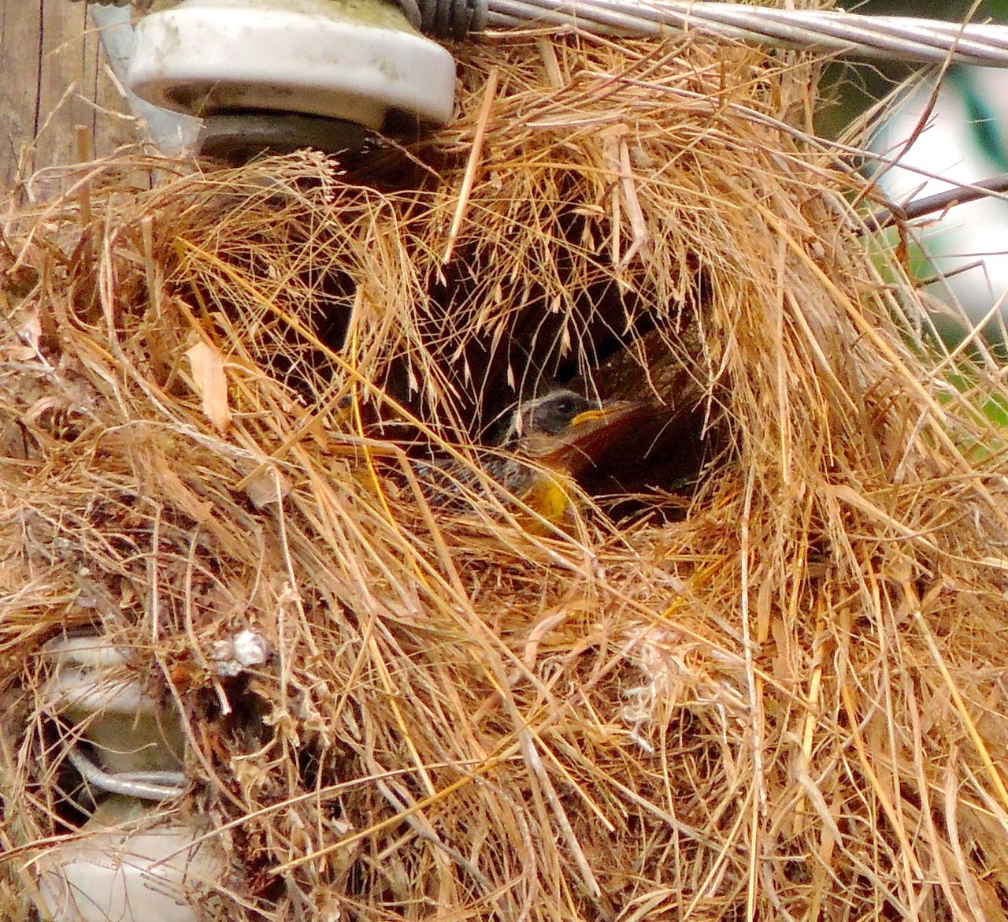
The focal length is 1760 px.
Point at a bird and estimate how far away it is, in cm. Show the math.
Pixel: (540, 455)
Edges: (434, 503), (647, 407)
Span in pixels = sqrt((647 - 434)^2 + (503 - 407)^2) = 234 px
Actual span ≈ 10.4 cm
Distance from the camera = focal length * actual span / span in pixels = 1760 * 10.4 / 234 = 78.2 cm
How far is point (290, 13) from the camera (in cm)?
62.1
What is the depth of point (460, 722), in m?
0.59
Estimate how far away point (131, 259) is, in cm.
64.8
